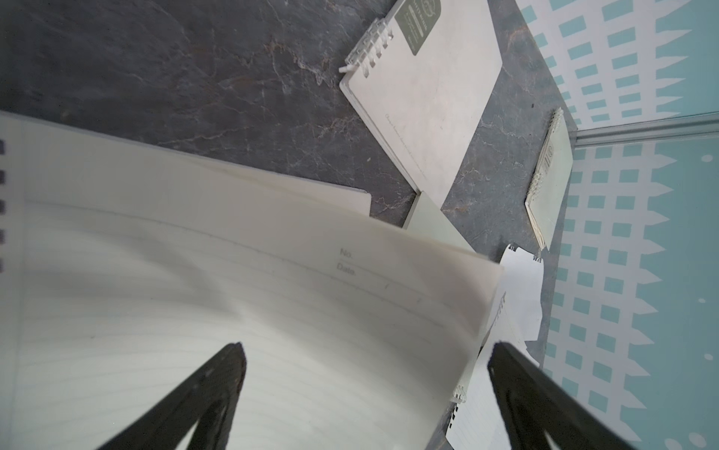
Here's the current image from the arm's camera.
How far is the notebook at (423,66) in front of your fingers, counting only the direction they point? ~8 in.
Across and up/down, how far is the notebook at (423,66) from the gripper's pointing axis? 2 in right, 4 in up.
